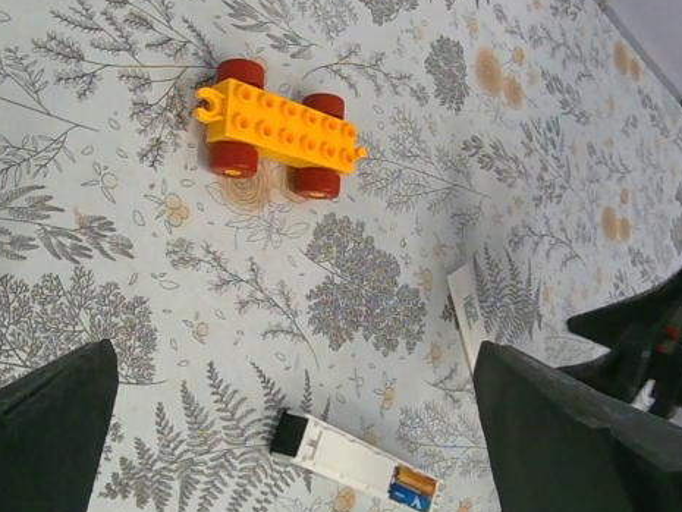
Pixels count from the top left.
Q1. Cropping away the upper part of the picture bit by bit, which of the toy car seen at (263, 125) or the orange battery seen at (418, 481) is the last to remain?
A1. The orange battery.

Q2. Which way in the image should the orange battery seen at (418, 481) be dragged so it ends up nearer the toy car, left or right?
A2. Left.

Q3. If the box drawn around the toy car is expanded until it covers the orange battery seen at (418, 481) too, which vertical edge of the box stays where it was, the right or left one?
A3. Left.

Q4. If you rotated this photo by 180 degrees, would the orange battery seen at (418, 481) be the lower of the two, compared with the toy car?
A4. No.

